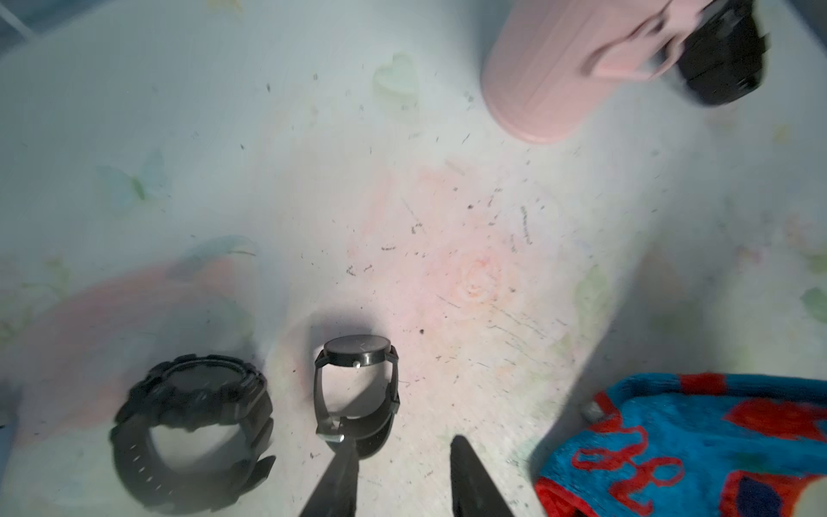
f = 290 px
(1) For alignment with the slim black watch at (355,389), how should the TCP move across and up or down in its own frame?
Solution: Left by 3.2 centimeters, down by 5.7 centimeters.
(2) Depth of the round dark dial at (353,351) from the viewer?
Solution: ~15.6 centimeters.
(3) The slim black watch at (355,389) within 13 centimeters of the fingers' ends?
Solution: Yep.
